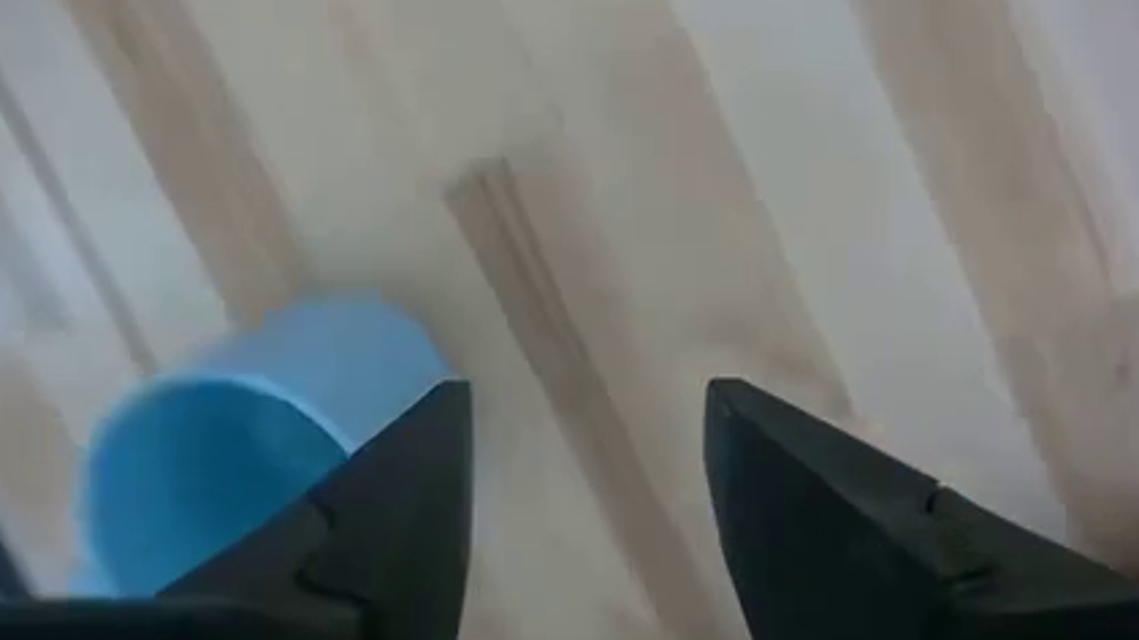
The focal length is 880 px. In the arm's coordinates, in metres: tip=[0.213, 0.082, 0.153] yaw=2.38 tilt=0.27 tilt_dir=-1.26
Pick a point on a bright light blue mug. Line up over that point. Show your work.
Bright light blue mug: at (234, 429)
Where the gripper would land: (670, 196)
Offset right in the picture ≈ -0.128 m
Offset up in the picture ≈ -0.073 m
Picture right, in the arm's axes = (cos(yaw), sin(yaw)) = (cos(2.38), sin(2.38)) = (-0.724, 0.690)
Picture up, in the arm's axes = (-sin(yaw), cos(yaw)) = (-0.690, -0.724)
Move = offset right * picture right + offset up * picture up = -0.128 * (-0.724, 0.690) + (-0.073) * (-0.690, -0.724) = (0.143, -0.035) m
Target = tip + move = (0.213, 0.082) + (0.143, -0.035) = (0.356, 0.047) m
Length of the move = sqrt(0.143^2 + (-0.035)^2) = 0.147 m
Lined up before the move (within 0.02 m)? 0.147 >= 0.02, so no
